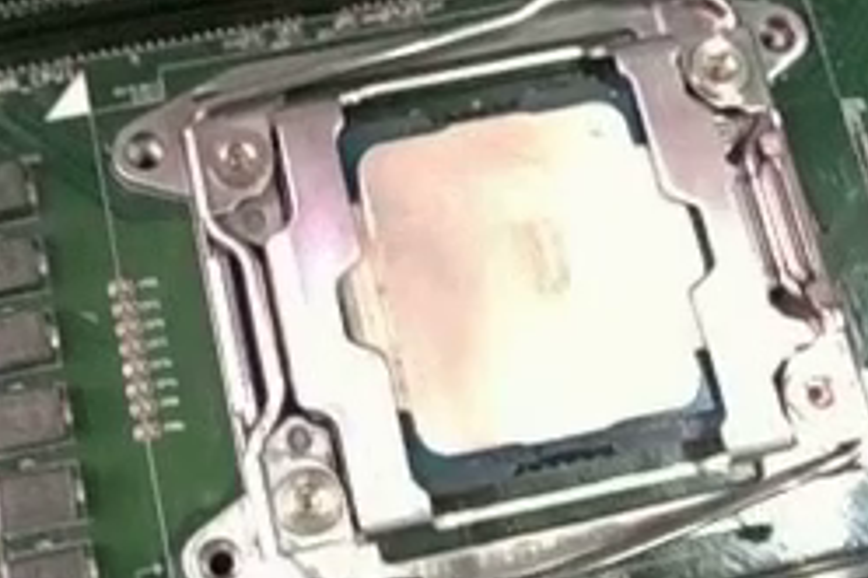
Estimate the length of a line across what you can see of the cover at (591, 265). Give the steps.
Physical size ≈ 8.4 cm
Edges: (226, 386), (804, 195)
Apparent size = √((804 - 226)² + (386 - 195)²) = 609 px
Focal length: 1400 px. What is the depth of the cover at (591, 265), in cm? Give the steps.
Distance = focal length × physical size / apparent size = 1400 × 8.4 / 609 = 19.3 cm
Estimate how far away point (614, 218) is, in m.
0.188
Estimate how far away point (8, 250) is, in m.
0.185
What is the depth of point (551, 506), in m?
0.179
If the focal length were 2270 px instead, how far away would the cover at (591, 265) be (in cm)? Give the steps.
Distance = focal length × physical size / apparent size = 2270 × 8.4 / 609 = 31.3 cm
